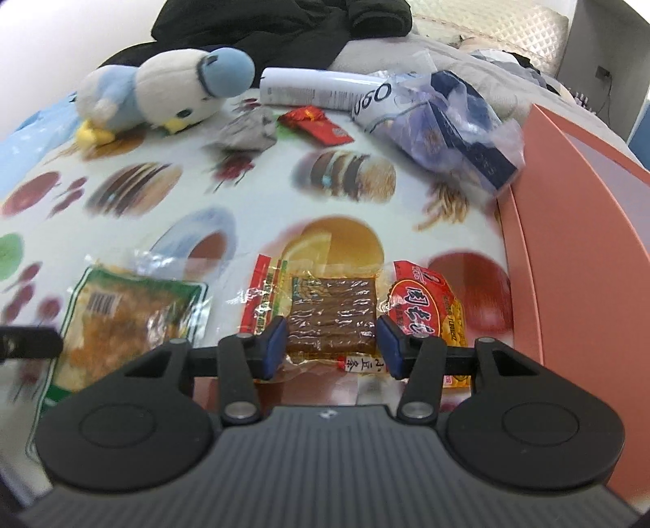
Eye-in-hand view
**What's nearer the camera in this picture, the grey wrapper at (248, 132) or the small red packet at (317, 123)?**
I'd say the grey wrapper.

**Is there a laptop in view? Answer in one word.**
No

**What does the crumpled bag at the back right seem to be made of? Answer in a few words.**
Thin, shiny plastic

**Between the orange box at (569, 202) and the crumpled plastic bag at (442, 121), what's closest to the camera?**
The orange box is nearer the lens.

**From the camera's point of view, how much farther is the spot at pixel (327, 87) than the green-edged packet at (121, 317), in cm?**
The spot at pixel (327, 87) sits 21.8 cm further back.

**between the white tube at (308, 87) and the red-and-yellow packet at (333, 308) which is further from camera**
It would be the white tube.

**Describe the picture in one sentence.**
A black gripper with blue-tipped fingers is in front of a brown snack packet on a food-patterned surface, with other packets, a plush toy, a white cylinder and a pink box around it.

